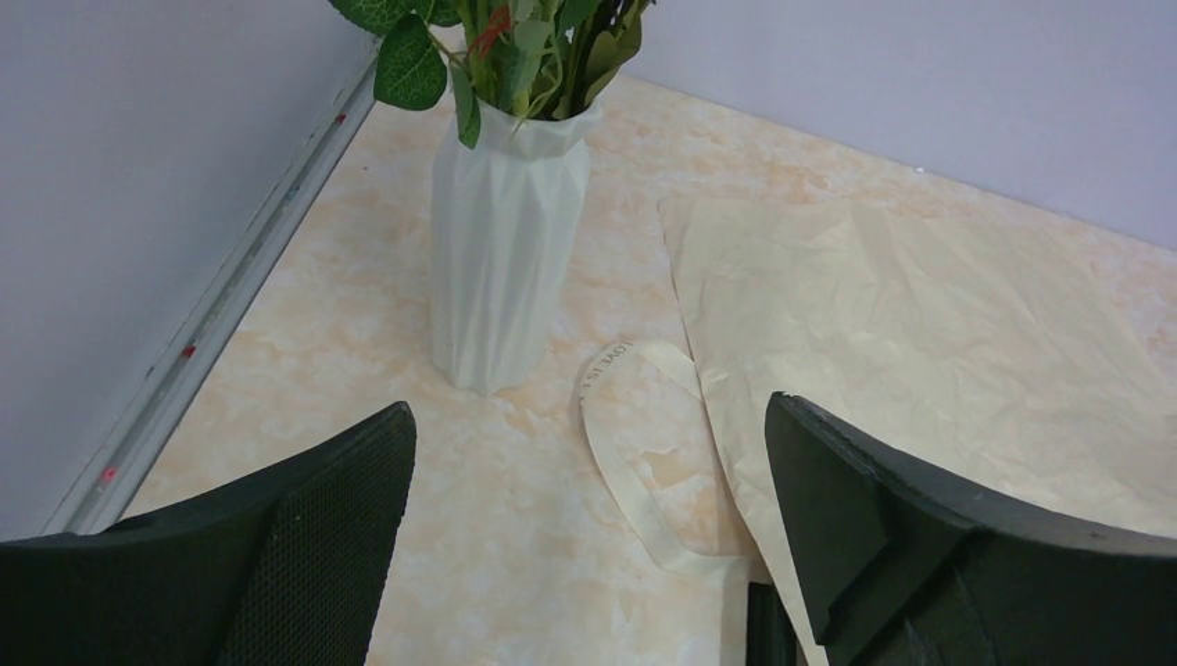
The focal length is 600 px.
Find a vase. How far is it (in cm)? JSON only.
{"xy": [512, 183], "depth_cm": 27.4}
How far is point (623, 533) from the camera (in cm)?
40.9
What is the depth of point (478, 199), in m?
0.282
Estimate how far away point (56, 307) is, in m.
0.340
